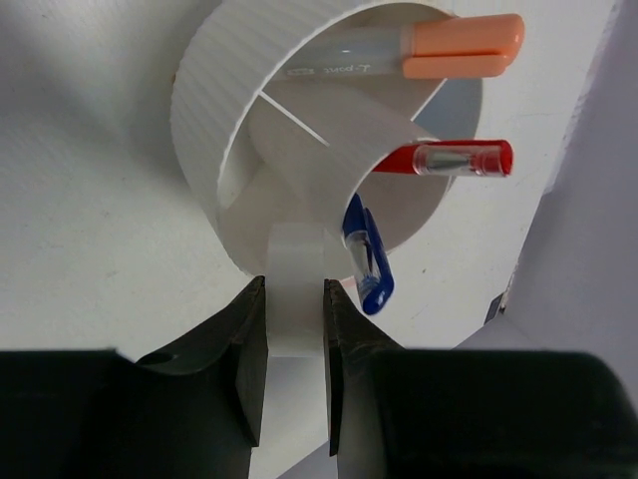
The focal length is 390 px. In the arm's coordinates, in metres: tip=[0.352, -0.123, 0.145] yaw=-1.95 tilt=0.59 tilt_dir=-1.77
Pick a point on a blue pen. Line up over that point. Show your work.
Blue pen: pixel (373, 274)
Going straight down, the gripper lands at: (179, 139)
Offset right in the image ≈ 0.017 m
Offset up in the image ≈ 0.017 m, after correcting for the viewing angle (in raw pixels, the point is below the landing spot)
Image right, in the arm's axes = (cos(yaw), sin(yaw)) = (cos(-1.95), sin(-1.95)) = (-0.370, -0.929)
Image up, in the arm's axes = (-sin(yaw), cos(yaw)) = (0.929, -0.370)
Move = offset right × image right + offset up × image up = 0.017 × (-0.370, -0.929) + 0.017 × (0.929, -0.370) = (0.010, -0.022) m
New position = tip + move = (0.352, -0.123) + (0.010, -0.022) = (0.362, -0.145) m
Length of the move = √(0.010² + (-0.022)²) = 0.024 m
Lined up to begin with (within 0.02 m)? 0.024 ≥ 0.02, so no
